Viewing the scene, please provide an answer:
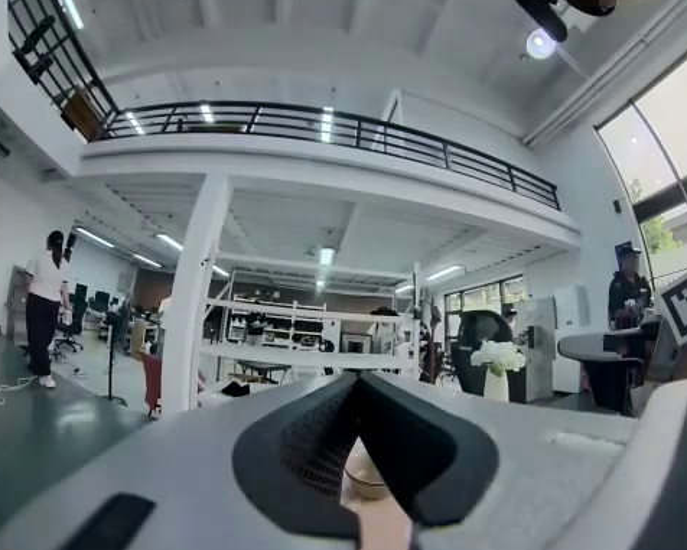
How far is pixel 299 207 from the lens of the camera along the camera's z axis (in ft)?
9.434

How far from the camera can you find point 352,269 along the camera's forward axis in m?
1.977

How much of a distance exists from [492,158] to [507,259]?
228.5cm

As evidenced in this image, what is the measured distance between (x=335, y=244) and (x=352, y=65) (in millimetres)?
3272

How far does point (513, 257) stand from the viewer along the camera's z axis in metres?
3.797

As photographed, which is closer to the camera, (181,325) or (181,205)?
(181,325)

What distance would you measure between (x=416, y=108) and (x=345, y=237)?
2.469m

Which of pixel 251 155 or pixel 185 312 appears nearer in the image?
pixel 185 312

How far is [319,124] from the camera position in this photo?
8.223ft

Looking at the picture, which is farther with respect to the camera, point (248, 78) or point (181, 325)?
point (248, 78)

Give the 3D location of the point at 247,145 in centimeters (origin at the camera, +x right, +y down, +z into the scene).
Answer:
(-97.0, -127.8, 188.3)

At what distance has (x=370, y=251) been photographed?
4.183m

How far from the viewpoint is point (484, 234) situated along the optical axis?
269.1 centimetres

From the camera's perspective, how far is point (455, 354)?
3.162ft

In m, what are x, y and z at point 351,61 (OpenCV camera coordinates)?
(0.084, -3.668, 2.805)

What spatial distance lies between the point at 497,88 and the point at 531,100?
2.933ft

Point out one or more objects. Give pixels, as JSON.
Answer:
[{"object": "bowl", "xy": [364, 472]}]

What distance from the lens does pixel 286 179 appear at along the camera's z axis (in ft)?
6.379
